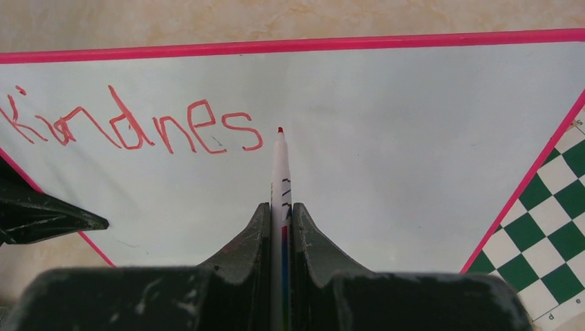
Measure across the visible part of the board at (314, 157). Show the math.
Real span ≈ 41.9 cm
Opposite edges: (19, 169), (550, 149)
Span in the image = √((550 - 19)² + (169 - 149)²) = 531 px
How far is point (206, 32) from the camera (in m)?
0.424
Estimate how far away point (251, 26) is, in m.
0.419
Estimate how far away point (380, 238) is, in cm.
29.2
